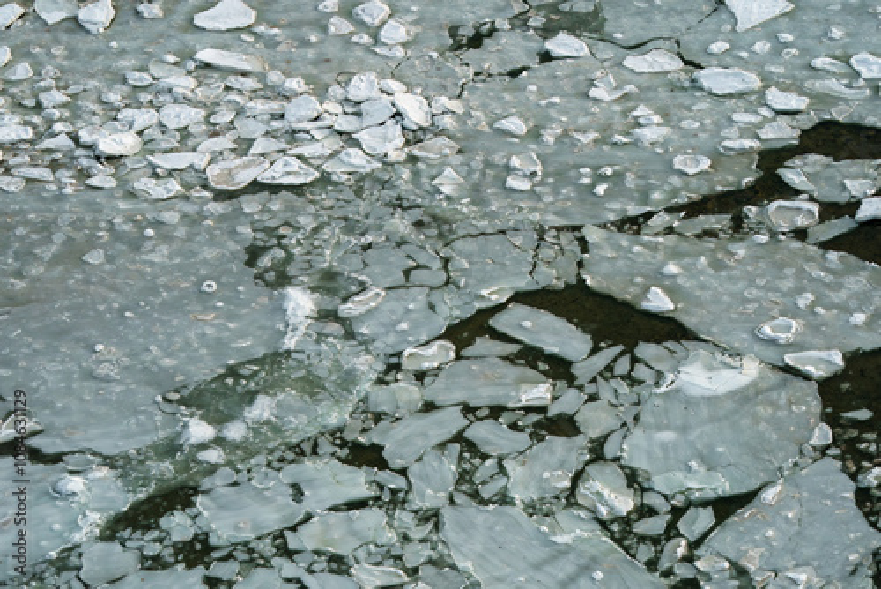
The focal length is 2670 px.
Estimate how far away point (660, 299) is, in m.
25.164
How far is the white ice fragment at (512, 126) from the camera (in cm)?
2734.1
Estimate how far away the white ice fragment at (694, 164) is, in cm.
2678.9
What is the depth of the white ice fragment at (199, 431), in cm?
2402.5
